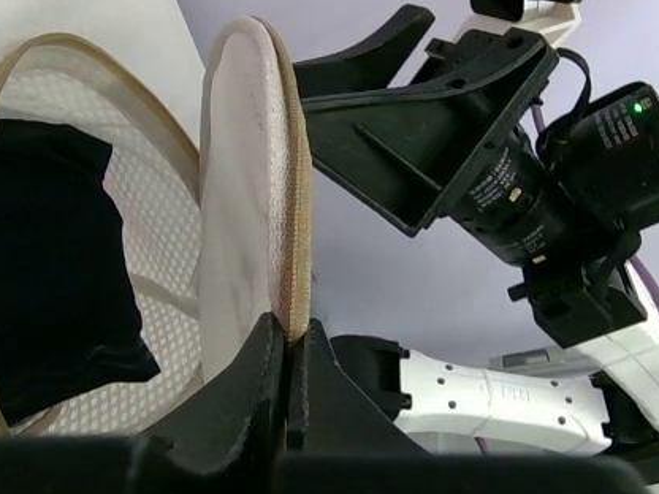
The depth of the spot at (x=483, y=254) is 79 centimeters.
Relative to the camera, the spot at (x=640, y=159) sits at a depth of 30 centimeters.
From where the picture was taken, the spot at (x=648, y=409) is about 49 centimeters away.
From the viewpoint of this photo, the spot at (x=579, y=464) is 3 centimeters away.
The range from the camera to the spot at (x=520, y=149) is 31 centimeters.
The additional distance from the camera to the spot at (x=655, y=236), beyond the spot at (x=396, y=216), is 48 centimeters.
Between the spot at (x=579, y=464) and the spot at (x=520, y=149), the distance is 30 centimeters.
